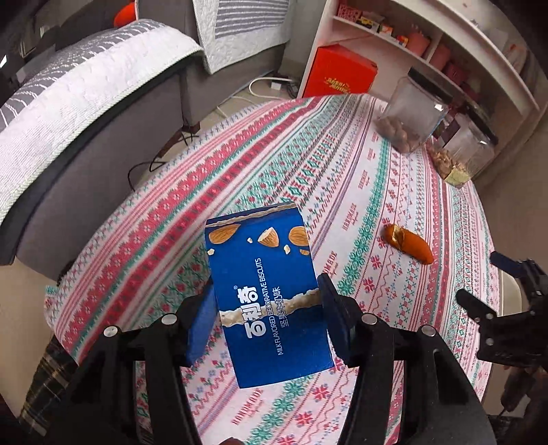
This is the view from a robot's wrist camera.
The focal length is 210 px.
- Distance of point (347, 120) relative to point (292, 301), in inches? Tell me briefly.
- roughly 15.1in
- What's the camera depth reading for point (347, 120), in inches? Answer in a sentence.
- It's about 14.1in away.
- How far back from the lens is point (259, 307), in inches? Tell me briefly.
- Around 4.0in.
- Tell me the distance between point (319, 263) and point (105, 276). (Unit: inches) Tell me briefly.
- Somewhere around 8.2in.
